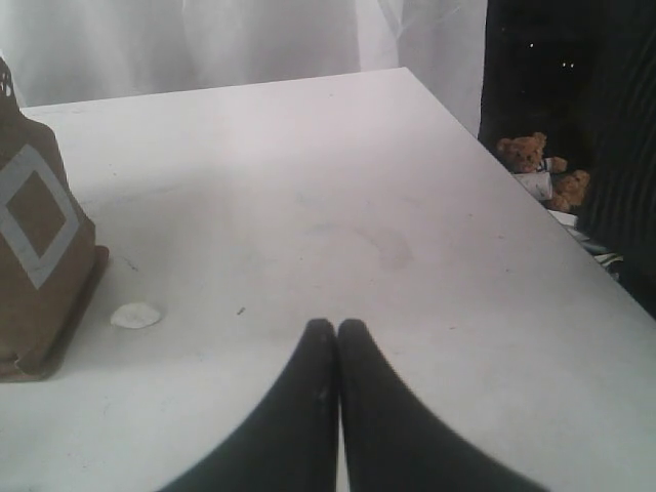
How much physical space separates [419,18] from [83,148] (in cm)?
51.1

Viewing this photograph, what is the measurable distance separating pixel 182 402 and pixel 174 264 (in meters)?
0.13

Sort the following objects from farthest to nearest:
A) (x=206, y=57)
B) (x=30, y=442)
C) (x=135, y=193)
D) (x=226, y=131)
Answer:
(x=206, y=57)
(x=226, y=131)
(x=135, y=193)
(x=30, y=442)

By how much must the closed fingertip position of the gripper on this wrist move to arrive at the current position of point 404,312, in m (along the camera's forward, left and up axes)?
(0.223, -0.051, -0.026)

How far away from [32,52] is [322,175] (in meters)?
0.48

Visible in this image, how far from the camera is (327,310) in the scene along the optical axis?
0.35 m

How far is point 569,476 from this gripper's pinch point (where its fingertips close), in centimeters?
19.8

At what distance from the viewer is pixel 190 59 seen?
0.74 metres

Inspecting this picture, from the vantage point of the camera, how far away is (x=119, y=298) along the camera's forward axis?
1.201ft

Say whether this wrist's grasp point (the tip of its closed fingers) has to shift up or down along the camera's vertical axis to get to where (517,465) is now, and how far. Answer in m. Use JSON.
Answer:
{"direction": "down", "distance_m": 0.088}

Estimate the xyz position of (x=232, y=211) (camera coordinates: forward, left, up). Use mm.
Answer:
(451, 85, 12)

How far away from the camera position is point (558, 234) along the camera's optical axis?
405 millimetres

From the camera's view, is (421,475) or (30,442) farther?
(30,442)

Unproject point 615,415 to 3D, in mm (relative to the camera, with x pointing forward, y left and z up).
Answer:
(276, -156, -103)

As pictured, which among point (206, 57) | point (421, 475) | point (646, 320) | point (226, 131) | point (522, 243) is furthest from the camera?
point (206, 57)

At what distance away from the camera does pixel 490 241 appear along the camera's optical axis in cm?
40.1

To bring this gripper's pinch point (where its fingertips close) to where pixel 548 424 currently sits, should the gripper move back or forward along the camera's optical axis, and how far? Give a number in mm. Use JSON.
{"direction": "forward", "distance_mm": 153}

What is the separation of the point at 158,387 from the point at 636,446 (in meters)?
0.26

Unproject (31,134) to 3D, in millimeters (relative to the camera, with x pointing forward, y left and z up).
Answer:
(324, 188, 57)

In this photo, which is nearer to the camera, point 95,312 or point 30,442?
point 30,442

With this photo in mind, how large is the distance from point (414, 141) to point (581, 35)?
2.00 metres

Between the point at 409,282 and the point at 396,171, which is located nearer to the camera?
the point at 409,282

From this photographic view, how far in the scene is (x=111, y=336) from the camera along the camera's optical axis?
33.8cm

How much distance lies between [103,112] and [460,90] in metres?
0.55

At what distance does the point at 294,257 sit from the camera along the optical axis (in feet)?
1.30

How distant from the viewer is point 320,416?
78 mm

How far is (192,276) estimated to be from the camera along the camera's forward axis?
0.38 metres
